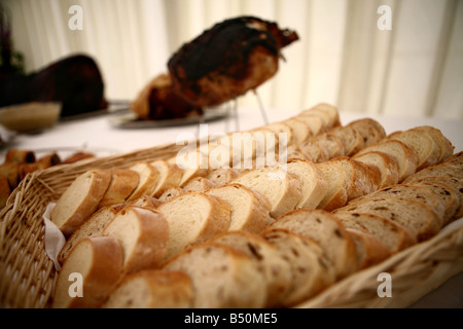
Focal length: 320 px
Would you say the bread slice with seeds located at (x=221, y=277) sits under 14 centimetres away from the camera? No.
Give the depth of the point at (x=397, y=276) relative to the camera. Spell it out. Twenty-two centimetres.
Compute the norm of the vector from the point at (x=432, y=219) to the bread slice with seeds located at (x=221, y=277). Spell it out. Nineteen centimetres.
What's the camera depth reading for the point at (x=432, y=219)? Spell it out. Twenty-eight centimetres.
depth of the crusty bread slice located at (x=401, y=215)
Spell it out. Twenty-nine centimetres.
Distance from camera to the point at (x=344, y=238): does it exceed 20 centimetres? Yes.
